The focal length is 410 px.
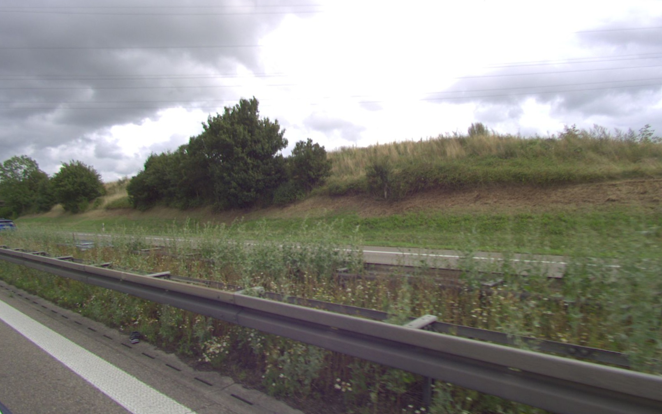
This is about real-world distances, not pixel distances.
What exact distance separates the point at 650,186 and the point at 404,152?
58.4ft

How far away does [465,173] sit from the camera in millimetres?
22564

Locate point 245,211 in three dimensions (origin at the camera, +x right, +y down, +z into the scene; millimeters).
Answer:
(-7011, 315, 33461)

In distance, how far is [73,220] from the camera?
195ft

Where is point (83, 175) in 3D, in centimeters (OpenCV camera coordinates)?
(-3734, -457, 6153)

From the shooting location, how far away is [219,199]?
36514 mm

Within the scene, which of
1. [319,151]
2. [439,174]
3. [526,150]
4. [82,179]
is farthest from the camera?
[82,179]

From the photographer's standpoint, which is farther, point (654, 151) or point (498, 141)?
point (498, 141)

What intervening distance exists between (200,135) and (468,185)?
26.7 meters

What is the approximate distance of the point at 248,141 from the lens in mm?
32451

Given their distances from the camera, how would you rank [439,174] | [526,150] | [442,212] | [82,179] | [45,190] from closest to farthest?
[442,212] < [439,174] < [526,150] < [82,179] < [45,190]

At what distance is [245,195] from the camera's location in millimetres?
31452

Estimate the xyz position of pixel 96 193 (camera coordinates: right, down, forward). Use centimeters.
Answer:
(-3632, -209, 6316)

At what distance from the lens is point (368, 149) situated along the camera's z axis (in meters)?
36.5

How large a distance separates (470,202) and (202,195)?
26122 millimetres

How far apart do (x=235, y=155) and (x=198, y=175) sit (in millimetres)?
7176

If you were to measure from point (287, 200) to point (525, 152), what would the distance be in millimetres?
16347

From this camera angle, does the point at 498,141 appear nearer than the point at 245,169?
Yes

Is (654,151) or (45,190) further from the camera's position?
(45,190)

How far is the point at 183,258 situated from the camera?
834 centimetres

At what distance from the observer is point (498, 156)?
25.5 m

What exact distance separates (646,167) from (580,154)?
17.6 feet

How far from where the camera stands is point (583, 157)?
22.4 m
